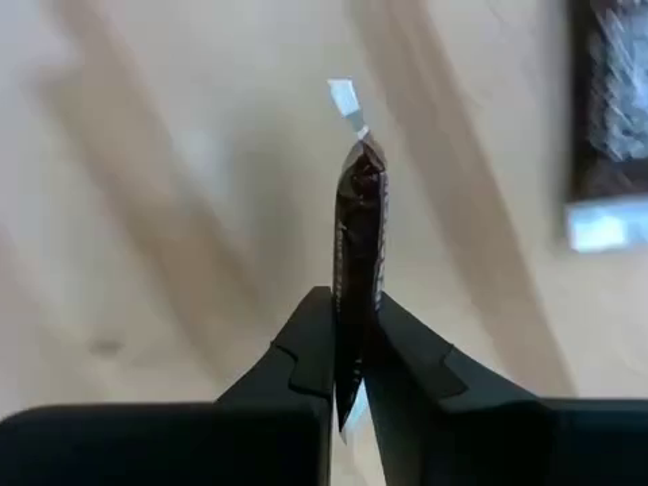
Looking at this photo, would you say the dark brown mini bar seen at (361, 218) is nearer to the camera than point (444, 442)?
No
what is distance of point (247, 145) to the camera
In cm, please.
12.1 cm
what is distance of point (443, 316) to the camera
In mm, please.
132 mm
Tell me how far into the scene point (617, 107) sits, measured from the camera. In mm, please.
115 mm
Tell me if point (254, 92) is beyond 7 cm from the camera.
Yes
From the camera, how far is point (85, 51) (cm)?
11.5 cm
